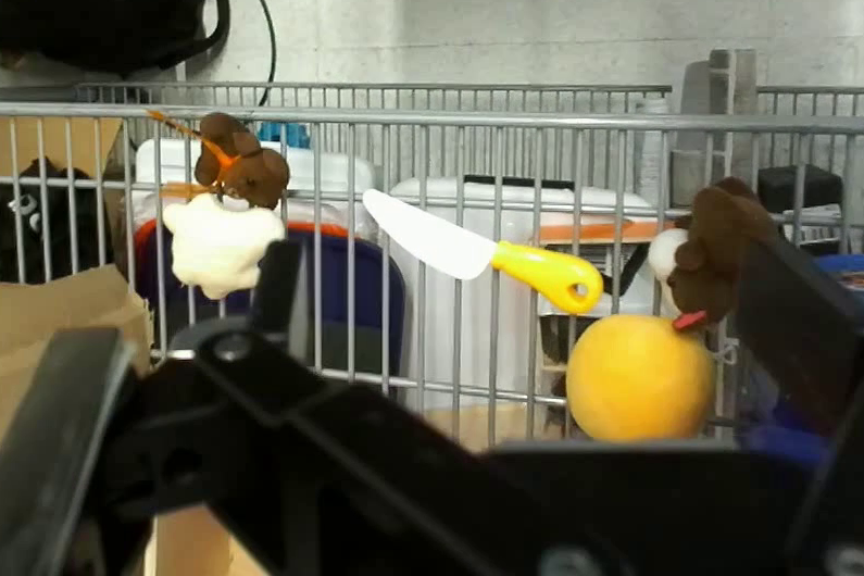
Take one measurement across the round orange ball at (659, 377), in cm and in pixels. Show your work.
Real size ≈ 6.4 cm
Opposite edges: (566, 377), (713, 377)
Apparent size = 713 - 566 = 147 px
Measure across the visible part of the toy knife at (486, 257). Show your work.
Real size ≈ 12.2 cm
Opposite edges: (375, 220), (600, 295)
Apparent size = √((600 - 375)² + (295 - 220)²) = 237 px
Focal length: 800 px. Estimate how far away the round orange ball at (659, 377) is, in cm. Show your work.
Distance from the camera = focal length · real size / apparent size = 800 · 6.4 / 147 = 34.8 cm
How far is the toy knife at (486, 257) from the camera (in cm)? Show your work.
Distance from the camera = focal length · real size / apparent size = 800 · 12.2 / 237 = 41.2 cm
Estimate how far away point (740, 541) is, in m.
0.086
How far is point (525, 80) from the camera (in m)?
1.109
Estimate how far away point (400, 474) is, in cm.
8.6
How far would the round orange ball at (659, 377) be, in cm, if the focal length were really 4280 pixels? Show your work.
Distance from the camera = focal length · real size / apparent size = 4280 · 6.4 / 147 = 186.3 cm
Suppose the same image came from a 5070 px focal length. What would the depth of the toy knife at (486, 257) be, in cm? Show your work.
Distance from the camera = focal length · real size / apparent size = 5070 · 12.2 / 237 = 261.0 cm
